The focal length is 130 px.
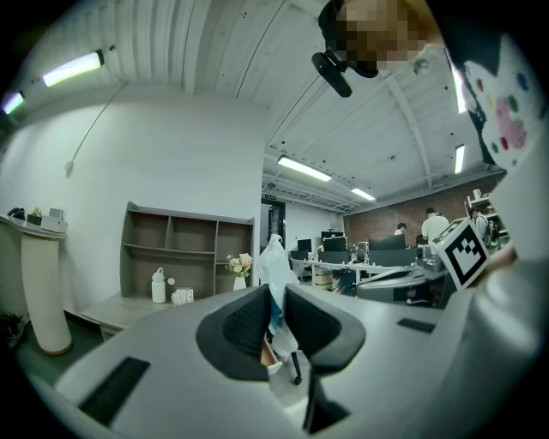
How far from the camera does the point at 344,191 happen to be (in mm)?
3684

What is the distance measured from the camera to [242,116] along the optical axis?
1.200 meters

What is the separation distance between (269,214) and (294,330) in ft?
14.291

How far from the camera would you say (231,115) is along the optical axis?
113.5 centimetres

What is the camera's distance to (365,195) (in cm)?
315.7

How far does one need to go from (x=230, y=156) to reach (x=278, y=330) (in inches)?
48.84

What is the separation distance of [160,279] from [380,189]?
504.3 centimetres

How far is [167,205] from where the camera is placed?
76.5 centimetres

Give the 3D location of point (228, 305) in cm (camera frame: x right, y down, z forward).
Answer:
(-2.7, 5.1, 6.7)

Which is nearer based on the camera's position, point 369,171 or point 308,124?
point 308,124

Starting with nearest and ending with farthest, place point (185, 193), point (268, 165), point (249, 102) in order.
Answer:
point (185, 193) < point (249, 102) < point (268, 165)

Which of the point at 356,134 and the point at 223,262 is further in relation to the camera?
the point at 356,134

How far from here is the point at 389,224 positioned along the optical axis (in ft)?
11.640

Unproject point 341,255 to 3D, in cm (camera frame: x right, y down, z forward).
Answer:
(129.7, 67.5, 226.6)

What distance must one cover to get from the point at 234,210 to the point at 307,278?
3.527 meters

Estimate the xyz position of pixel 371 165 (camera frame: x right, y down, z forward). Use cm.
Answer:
(215.6, -124.9, 234.8)

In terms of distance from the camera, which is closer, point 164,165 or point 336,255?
point 164,165

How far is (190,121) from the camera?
922 millimetres

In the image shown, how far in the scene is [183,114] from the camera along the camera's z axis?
2.933 feet

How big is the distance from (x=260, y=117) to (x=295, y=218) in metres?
3.247

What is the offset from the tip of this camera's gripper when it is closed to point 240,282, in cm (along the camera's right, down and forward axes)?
(-19.0, 28.1, 53.7)

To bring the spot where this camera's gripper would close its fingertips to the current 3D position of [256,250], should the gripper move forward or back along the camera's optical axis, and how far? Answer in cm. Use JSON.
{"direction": "forward", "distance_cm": 89.1}

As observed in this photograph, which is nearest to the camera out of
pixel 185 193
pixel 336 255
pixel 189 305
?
pixel 189 305

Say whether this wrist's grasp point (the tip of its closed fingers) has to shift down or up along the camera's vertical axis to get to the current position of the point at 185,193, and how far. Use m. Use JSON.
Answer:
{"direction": "up", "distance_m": 0.258}

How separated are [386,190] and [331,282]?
11.097 feet

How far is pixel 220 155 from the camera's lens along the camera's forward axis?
101.0 centimetres

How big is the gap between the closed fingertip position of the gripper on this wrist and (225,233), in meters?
0.899
